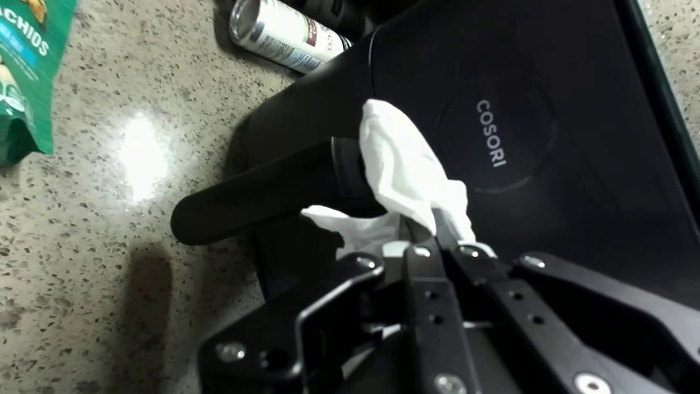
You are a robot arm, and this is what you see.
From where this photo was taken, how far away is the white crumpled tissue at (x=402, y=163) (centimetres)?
Somewhere near 15.4 centimetres.
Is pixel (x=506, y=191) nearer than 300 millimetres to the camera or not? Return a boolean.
True
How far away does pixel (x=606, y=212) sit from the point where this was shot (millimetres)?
Looks like 172 millimetres.
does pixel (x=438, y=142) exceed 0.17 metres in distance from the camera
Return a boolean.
True
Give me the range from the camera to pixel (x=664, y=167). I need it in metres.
It's roughly 0.159 metres from the lens.
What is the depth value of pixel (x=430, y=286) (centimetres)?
Close to 10.2 centimetres.
